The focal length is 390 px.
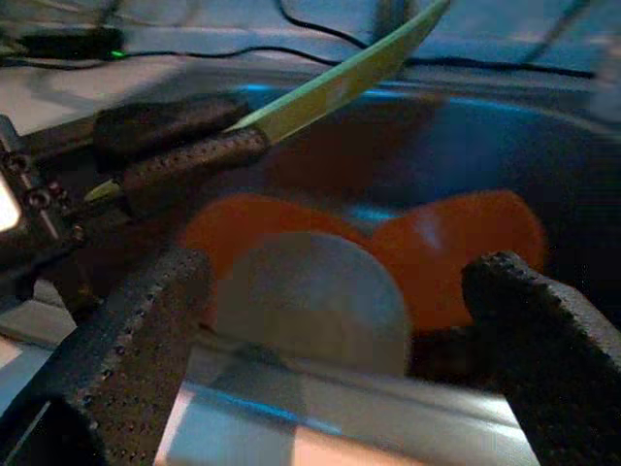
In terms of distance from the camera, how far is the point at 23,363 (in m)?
0.16

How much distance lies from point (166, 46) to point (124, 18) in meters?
0.07

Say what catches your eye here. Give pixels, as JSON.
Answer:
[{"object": "green plate", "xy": [340, 77]}, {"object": "pale round plate", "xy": [310, 300]}]

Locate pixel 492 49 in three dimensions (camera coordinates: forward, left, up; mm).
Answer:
(449, -218, 206)

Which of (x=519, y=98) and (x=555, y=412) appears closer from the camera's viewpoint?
(x=555, y=412)

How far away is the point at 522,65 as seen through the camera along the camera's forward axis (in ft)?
1.44

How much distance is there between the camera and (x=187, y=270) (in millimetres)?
87

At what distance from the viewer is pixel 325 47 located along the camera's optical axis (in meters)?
0.49

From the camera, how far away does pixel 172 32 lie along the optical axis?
1.830 feet

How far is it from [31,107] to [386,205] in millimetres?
411

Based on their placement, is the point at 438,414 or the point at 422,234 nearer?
the point at 438,414

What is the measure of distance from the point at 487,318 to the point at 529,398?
0.78 inches

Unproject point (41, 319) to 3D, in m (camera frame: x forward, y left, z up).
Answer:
(0.175, 0.118, -0.042)

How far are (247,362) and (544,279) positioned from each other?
110mm

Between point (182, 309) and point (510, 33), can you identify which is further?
point (510, 33)

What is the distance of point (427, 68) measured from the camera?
0.46 meters

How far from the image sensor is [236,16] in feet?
1.72

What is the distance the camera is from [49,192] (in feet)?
0.37
